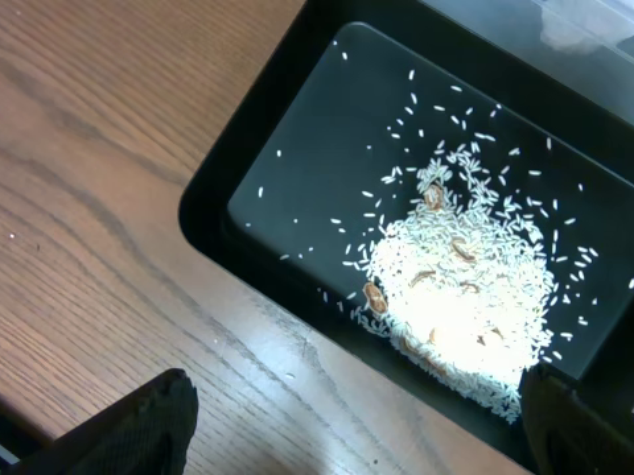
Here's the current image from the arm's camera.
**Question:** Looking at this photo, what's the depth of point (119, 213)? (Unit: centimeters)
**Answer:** 30.6

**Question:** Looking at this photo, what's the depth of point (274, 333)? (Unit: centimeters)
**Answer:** 28.7

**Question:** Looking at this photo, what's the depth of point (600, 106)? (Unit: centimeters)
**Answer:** 22.2

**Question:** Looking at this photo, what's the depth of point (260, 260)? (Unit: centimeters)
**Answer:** 28.5

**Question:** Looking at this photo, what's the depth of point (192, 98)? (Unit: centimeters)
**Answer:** 30.1

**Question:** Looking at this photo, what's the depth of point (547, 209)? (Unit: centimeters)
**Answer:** 25.7

